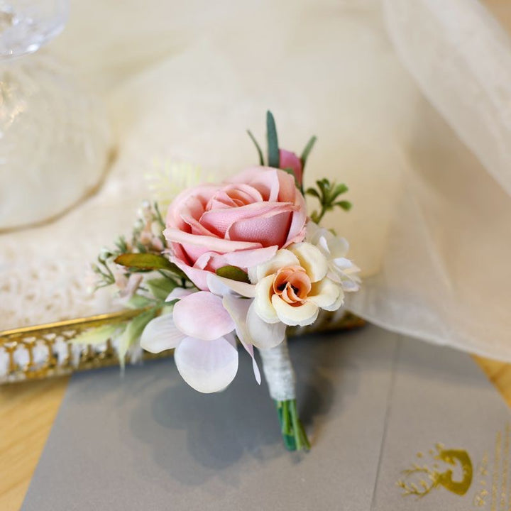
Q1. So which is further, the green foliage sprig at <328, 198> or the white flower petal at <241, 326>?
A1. Given the green foliage sprig at <328, 198> and the white flower petal at <241, 326>, the farther one from the lens is the green foliage sprig.

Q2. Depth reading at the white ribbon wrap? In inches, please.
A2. The white ribbon wrap lies at roughly 12.5 in from the camera.

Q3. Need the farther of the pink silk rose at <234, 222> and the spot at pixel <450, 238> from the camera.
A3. As for the pink silk rose at <234, 222> and the spot at pixel <450, 238>, the farther away is the spot at pixel <450, 238>.

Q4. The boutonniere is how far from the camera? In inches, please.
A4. The range from the camera to the boutonniere is 11.0 in.

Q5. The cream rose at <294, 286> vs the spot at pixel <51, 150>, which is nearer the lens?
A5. The cream rose at <294, 286> and the spot at pixel <51, 150> differ in depth, and the closer of them is the cream rose at <294, 286>.

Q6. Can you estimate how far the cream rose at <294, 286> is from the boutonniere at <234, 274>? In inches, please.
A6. In the real scene, the boutonniere at <234, 274> and the cream rose at <294, 286> are separated by 0.8 in, point to point.

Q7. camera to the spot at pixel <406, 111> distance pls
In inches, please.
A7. From the viewpoint of this photo, the spot at pixel <406, 111> is 16.8 in away.

